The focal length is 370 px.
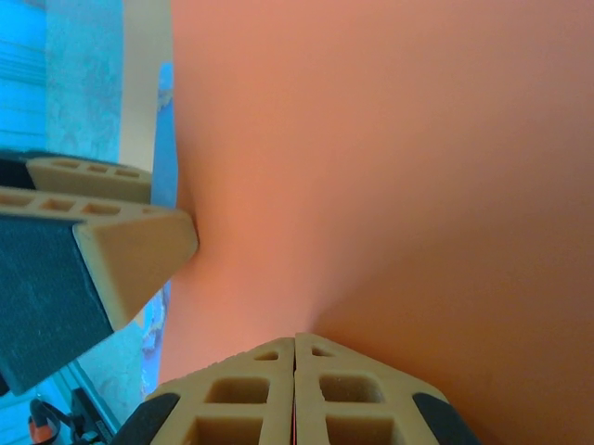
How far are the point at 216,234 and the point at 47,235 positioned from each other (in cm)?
4.5

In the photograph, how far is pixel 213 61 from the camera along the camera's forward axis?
0.364 ft

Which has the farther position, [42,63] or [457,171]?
[42,63]

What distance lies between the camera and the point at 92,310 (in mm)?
105

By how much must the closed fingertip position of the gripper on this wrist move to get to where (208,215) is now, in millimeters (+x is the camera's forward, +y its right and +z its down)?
(24, -29, -35)

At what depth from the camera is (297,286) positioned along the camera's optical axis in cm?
9.3

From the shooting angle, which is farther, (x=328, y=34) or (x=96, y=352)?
(x=96, y=352)

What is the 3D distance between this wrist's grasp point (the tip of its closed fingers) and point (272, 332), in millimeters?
10

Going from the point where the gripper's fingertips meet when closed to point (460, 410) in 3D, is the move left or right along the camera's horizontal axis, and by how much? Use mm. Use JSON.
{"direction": "right", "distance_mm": 31}

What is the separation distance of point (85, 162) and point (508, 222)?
162mm

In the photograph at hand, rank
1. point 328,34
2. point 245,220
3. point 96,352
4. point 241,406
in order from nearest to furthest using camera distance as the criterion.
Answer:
1. point 241,406
2. point 328,34
3. point 245,220
4. point 96,352

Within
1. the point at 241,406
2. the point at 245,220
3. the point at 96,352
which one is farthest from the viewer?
the point at 96,352

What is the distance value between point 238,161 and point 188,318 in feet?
0.202

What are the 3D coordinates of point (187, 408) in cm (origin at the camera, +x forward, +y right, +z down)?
(6.0, -1.8, 3.1)

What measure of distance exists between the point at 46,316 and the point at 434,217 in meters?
0.105

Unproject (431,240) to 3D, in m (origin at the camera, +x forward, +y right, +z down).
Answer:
(0.070, 0.026, 0.004)

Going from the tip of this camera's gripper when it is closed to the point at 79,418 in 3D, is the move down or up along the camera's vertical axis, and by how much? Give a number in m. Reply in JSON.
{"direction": "down", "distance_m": 0.202}

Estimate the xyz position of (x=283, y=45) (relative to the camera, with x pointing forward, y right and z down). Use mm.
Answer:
(93, -3, -45)

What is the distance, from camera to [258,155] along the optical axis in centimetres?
10.0

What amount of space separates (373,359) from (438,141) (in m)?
0.048

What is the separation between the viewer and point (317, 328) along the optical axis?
0.090 meters

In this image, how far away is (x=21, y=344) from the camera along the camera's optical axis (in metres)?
0.102

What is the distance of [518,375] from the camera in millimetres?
62

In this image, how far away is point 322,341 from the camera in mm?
86

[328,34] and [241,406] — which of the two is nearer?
[241,406]

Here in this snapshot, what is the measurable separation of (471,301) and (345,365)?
28 mm

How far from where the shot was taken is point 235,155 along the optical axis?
107mm
